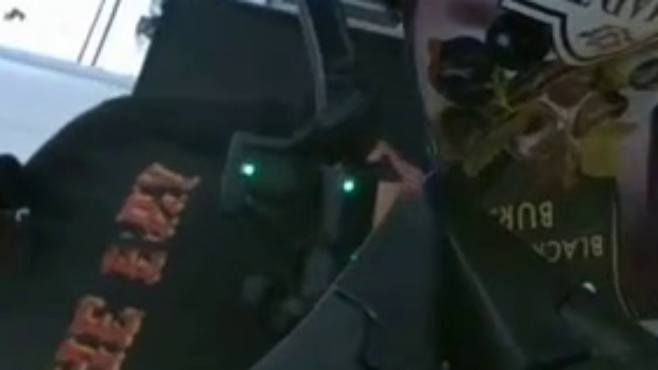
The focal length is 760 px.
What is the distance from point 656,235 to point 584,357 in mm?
66

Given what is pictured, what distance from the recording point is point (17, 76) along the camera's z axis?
297.5 centimetres

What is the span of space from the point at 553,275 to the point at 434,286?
0.013 m

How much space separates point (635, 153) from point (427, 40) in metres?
0.041

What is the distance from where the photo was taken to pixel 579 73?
11.0cm

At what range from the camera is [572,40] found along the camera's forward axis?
0.350ft

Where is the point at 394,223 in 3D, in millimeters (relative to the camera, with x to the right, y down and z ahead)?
(8, 5, 94)

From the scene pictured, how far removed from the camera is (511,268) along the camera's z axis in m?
0.081

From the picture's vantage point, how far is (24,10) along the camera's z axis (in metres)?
3.645

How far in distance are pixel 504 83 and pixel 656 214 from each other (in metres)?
0.036

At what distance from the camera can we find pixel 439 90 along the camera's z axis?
0.107 metres

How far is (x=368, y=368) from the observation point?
2.41 inches

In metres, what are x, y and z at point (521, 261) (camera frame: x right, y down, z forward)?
(0.021, 0.008, 0.082)

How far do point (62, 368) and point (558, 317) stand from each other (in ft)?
1.891

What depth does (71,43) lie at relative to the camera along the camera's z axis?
12.585 feet

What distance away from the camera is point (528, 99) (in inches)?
4.33

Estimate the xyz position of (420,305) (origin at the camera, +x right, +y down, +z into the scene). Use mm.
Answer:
(9, 11, 73)
